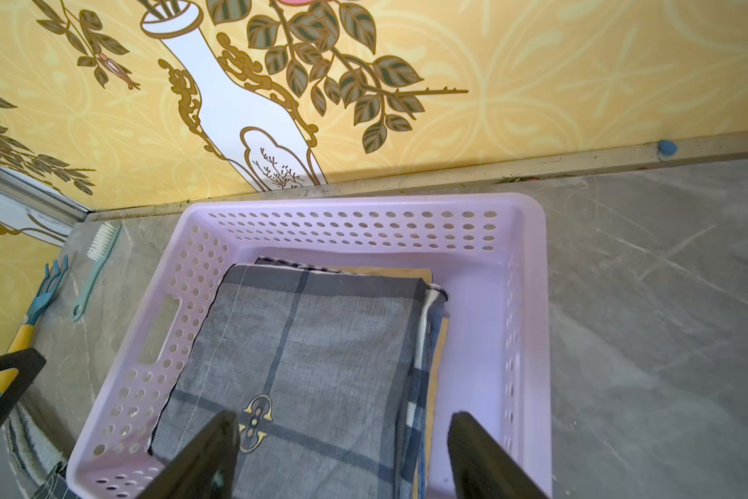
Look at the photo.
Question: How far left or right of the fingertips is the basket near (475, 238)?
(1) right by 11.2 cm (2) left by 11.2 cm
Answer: (1)

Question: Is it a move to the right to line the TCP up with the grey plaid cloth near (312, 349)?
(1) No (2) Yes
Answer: (1)

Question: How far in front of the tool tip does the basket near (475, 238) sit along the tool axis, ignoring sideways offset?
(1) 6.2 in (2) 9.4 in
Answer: (1)

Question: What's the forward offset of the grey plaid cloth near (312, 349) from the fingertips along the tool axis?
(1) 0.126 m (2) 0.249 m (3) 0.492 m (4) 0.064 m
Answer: (1)

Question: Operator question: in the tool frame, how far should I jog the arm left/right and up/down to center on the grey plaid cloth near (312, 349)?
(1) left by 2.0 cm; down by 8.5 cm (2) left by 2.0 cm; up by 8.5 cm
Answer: (1)

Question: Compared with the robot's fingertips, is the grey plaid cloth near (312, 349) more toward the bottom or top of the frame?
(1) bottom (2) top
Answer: (2)

